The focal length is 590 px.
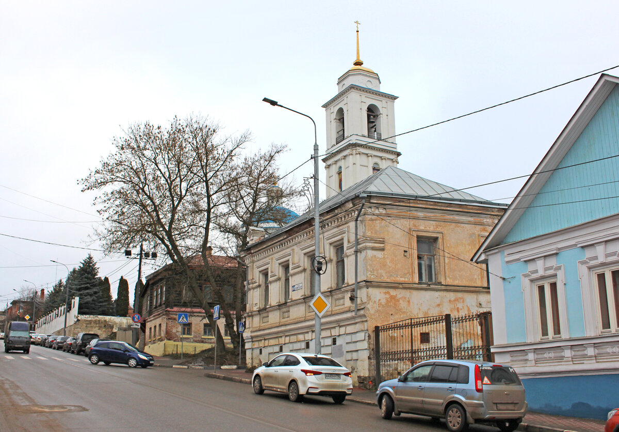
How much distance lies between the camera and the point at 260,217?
38.3m

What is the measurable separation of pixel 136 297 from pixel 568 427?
49306 millimetres

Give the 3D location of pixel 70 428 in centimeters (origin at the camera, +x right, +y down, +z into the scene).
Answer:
(-404, 357, 997)

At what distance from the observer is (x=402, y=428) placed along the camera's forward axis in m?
11.8

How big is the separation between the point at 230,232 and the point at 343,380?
23.0 metres

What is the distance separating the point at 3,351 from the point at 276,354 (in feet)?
86.0

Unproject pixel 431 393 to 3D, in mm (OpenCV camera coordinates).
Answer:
(2561, 3720, 12398)

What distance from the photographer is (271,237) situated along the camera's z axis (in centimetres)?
2864

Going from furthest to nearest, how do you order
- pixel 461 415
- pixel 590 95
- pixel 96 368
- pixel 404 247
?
pixel 96 368 > pixel 404 247 > pixel 590 95 > pixel 461 415

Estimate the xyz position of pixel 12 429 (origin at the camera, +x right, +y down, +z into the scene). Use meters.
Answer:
(-4.90, 3.51, 9.75)

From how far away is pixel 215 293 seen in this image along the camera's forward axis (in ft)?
115

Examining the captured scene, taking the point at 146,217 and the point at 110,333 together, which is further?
the point at 110,333

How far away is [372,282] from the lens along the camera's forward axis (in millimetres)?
21047

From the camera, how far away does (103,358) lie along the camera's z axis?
1199 inches

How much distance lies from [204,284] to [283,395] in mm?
31786

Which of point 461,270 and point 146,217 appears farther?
point 146,217

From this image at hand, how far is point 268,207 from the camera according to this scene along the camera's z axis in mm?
38250

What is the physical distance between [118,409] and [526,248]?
10.6 metres

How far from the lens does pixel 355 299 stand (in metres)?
21.3

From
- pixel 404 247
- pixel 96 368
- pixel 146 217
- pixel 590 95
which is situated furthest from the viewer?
pixel 146 217

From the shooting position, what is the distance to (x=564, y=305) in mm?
13984

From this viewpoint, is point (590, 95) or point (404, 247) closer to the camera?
point (590, 95)

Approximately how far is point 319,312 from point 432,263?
619 cm
